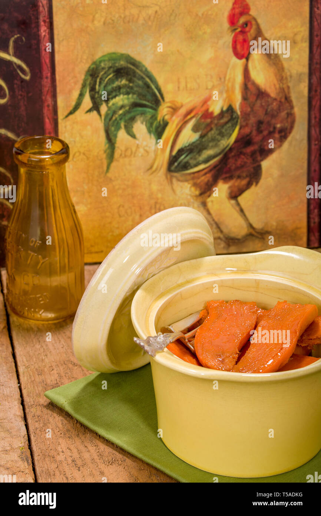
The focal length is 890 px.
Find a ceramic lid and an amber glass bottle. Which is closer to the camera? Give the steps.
Ceramic lid: pixel (125, 281), depth ≈ 59.7 cm
Amber glass bottle: pixel (44, 235), depth ≈ 72.3 cm
Depths: 59.7 < 72.3
Closer to the camera: ceramic lid
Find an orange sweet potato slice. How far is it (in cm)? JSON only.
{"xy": [277, 338], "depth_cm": 57.8}
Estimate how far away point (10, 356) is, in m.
0.69
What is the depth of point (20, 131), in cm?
77.7
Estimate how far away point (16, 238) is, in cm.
73.0
